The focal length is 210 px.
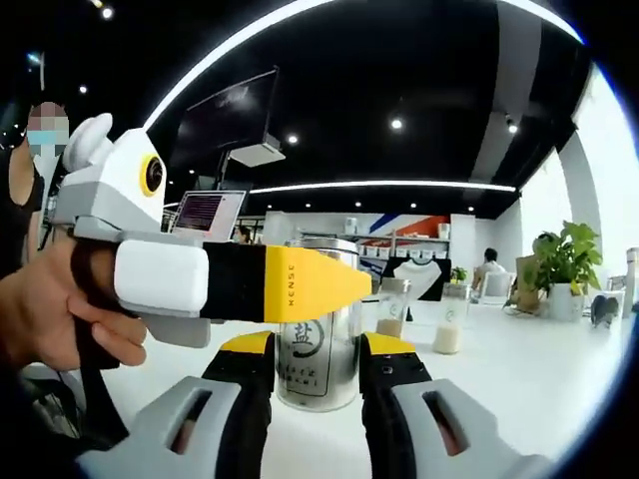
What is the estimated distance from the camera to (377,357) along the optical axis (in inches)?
3.24

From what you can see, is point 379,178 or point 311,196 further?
point 311,196

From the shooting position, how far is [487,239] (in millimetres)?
3848

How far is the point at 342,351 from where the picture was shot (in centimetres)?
9.1

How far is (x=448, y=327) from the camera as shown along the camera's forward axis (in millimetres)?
272

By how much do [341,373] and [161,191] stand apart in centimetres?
15.1

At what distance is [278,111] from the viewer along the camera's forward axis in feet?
8.821

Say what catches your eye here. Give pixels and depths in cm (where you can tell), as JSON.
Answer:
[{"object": "seasoning bottle", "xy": [319, 323], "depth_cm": 9.0}, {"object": "white table", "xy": [520, 390]}]

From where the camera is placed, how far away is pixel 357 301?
3.92 inches

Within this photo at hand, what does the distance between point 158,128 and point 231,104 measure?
370.9cm

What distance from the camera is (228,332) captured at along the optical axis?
29.0 cm

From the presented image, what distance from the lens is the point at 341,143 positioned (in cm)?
332.8

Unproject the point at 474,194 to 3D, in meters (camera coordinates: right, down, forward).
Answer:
(3.645, -1.048, 3.806)

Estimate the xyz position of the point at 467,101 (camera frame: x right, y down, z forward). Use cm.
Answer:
(184.6, -169.3, 166.2)

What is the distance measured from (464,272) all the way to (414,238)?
7.217ft

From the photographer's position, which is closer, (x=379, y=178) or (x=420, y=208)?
(x=379, y=178)

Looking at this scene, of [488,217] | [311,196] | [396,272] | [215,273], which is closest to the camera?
[215,273]

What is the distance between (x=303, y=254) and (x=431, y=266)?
1.259 meters
